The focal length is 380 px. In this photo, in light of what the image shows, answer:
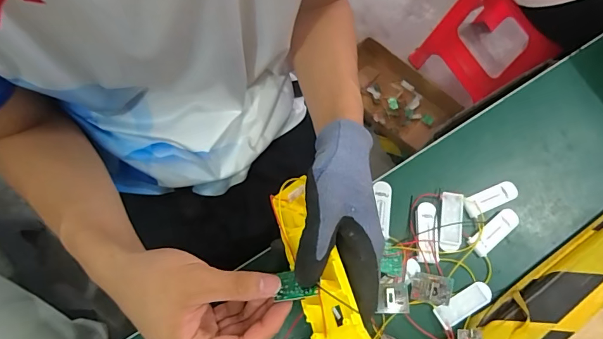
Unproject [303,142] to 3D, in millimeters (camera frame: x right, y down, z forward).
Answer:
(2, -38, 542)

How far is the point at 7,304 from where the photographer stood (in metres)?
0.520

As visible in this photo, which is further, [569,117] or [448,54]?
[448,54]

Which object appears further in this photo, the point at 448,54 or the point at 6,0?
the point at 448,54

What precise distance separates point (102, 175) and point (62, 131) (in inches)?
2.69

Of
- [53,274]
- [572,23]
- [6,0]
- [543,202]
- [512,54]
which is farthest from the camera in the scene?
[512,54]

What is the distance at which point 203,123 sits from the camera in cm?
43.3

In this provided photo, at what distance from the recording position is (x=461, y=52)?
1.094m

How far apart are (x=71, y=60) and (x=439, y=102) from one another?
1111mm

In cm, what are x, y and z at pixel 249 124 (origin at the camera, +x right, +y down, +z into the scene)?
(-6.3, -5.5, 46.7)

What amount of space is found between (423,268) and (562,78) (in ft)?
0.954

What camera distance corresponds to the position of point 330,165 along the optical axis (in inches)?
11.68

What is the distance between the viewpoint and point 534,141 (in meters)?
0.427

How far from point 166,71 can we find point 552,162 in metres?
0.406

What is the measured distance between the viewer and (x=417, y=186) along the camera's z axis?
0.394 metres

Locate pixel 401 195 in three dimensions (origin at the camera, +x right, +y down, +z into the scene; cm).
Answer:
(10.2, 2.6, 39.1)

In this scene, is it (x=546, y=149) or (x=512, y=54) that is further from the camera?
(x=512, y=54)

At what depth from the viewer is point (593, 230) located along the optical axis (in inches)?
15.18

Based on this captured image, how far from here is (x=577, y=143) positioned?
1.404 ft

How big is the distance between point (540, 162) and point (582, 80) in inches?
4.81

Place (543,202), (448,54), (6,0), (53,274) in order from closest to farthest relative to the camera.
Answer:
(6,0) < (543,202) < (53,274) < (448,54)

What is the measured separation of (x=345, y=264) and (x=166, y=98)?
0.280 metres

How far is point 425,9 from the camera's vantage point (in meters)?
1.400
